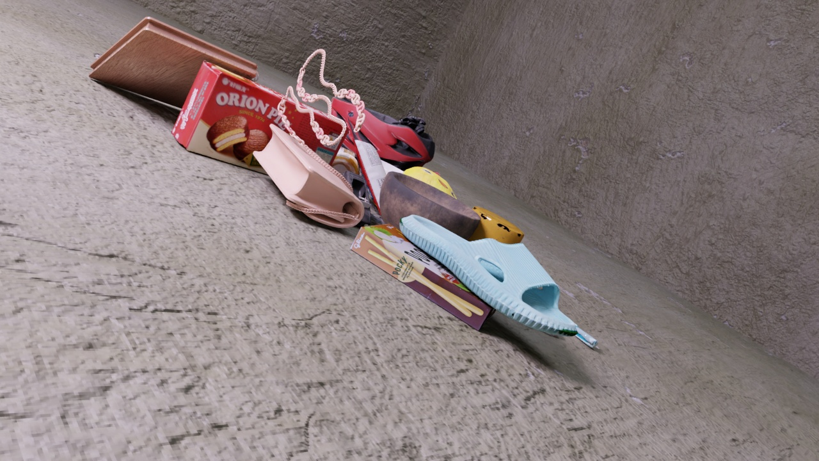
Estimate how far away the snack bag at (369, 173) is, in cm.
101.1
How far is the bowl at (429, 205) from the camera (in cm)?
91.1
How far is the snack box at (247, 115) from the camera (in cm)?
85.5
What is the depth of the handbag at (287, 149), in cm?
77.6
